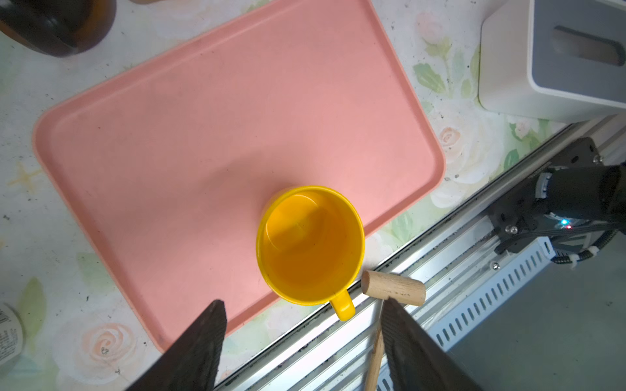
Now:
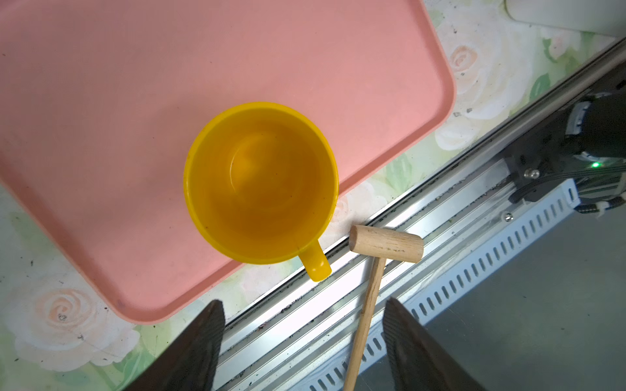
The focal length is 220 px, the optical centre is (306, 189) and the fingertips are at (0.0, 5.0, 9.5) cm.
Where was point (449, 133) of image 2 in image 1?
[442, 194]
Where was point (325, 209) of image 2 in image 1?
[354, 262]
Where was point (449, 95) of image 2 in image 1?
[440, 164]
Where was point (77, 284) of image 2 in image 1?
[123, 319]
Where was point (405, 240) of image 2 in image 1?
[409, 285]
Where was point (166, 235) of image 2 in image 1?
[206, 276]
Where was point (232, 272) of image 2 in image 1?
[261, 312]
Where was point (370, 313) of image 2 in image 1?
[380, 353]
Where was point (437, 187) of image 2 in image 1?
[434, 238]
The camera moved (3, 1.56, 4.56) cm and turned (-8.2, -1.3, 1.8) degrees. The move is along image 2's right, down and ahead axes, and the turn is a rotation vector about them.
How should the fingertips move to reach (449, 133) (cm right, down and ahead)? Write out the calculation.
In image 1: (442, 194)
Lens distortion: small, but non-square pixels can throw off triangulation
Depth ≈ 23.5 cm
Right of the camera ≈ 15.3 cm
Down from the camera ≈ -5.6 cm
From the fingertips = (right, down, depth) - fingertips = (15.3, -5.6, 23.5) - (0.0, 5.0, 9.5) = (15.3, -10.6, 14.0) cm
Is that point where the fingertips would close? no
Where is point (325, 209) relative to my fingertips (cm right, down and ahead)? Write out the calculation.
In image 1: (354, 262)
Lens distortion: small
Without the rotation = (354, 262) rotated by (8.2, 1.3, -1.8) degrees = (359, 227)
Disparity in x = 359 - 325 = 34 px
Pixels from centre = 359 - 306 = 53 px
Depth = (focal length · move right - pixels from centre · move ahead) / disparity = (220 · 3 - 53 · 4.56) / 34 = (660 - 241.68) / 34 = 418.32 / 34 = 12.3 cm
Right of the camera = (x - centre x) · depth / focal length = (325 - 306) · 12.3 / 220 = 1.1 cm
Down from the camera = (y - centre y) · depth / focal length = (209 - 189) · 12.3 / 220 = 1.1 cm
From the fingertips = (right, down, depth) - fingertips = (1.1, 1.1, 12.3) - (0.0, 5.0, 9.5) = (1.1, -3.9, 2.8) cm
Is that point where the fingertips would close? no
